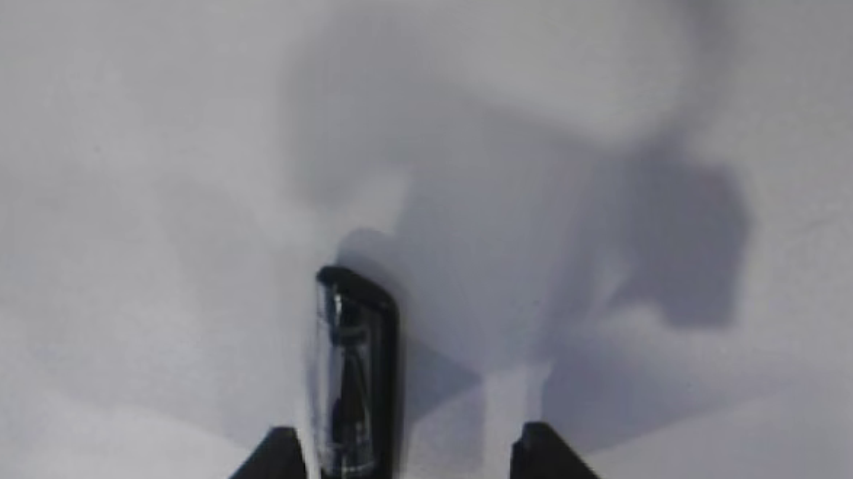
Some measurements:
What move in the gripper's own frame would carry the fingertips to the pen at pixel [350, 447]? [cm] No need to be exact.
left by 1 centimeter, then down by 0 centimeters, then forward by 0 centimeters
